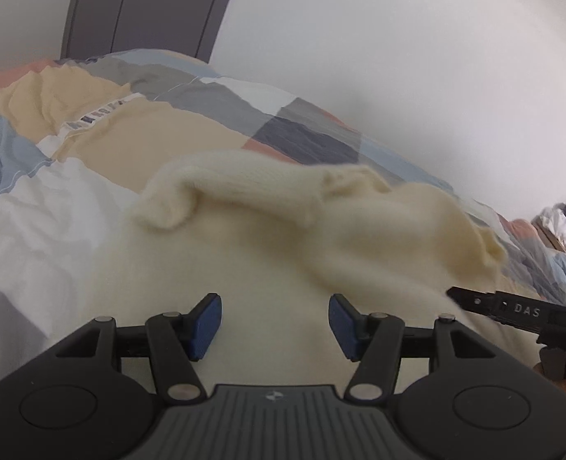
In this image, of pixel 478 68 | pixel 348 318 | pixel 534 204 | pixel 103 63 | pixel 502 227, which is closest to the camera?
pixel 348 318

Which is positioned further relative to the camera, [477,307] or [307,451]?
[477,307]

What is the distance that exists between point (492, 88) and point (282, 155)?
3.271 feet

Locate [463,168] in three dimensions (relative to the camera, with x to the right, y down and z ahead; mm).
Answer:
(728, -250, 1086)

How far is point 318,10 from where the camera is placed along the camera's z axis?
91.5 cm

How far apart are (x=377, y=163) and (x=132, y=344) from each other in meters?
0.579

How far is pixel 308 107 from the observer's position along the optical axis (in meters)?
0.706

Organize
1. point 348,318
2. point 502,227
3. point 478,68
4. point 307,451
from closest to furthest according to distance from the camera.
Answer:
point 307,451, point 348,318, point 502,227, point 478,68

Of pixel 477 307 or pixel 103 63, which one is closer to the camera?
pixel 477 307

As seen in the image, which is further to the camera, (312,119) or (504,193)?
(504,193)

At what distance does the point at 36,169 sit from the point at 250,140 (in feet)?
1.019

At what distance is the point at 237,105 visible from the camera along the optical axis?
0.547 m

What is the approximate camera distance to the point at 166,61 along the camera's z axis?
0.601m

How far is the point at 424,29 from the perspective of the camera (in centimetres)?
85.5

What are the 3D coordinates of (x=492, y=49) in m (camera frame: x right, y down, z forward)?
(0.778, -0.671, 0.805)

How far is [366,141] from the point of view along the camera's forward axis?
2.197 feet

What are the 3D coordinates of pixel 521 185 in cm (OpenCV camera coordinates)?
(103.0, -19.2, 103.6)

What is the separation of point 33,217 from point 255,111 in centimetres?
45.0

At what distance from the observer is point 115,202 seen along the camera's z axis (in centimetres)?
24.7

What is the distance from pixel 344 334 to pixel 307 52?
1142 mm

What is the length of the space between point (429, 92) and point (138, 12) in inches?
49.39

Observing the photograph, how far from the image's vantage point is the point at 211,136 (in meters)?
0.422

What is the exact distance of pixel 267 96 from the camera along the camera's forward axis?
2.125ft
